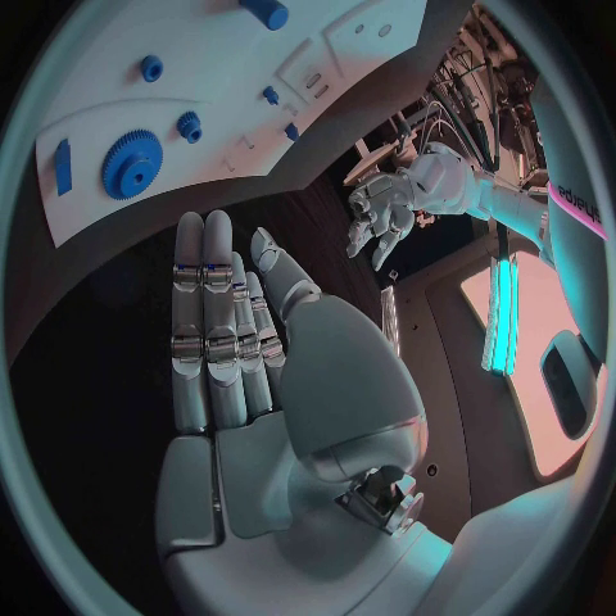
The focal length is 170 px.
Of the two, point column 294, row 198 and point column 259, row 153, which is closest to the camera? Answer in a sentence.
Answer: Point column 259, row 153 sits closer.
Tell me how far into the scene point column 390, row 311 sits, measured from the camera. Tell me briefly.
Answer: 244.1 centimetres, roughly.
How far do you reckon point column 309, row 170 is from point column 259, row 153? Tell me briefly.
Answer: Around 34.4 centimetres.
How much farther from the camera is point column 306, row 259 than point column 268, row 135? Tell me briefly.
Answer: Approximately 94.4 centimetres.
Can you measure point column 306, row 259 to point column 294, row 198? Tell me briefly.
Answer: About 50.7 centimetres.
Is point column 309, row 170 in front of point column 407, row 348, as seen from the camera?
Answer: Yes.
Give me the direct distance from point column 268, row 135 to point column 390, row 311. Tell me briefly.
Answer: Straight line: 263.1 centimetres.
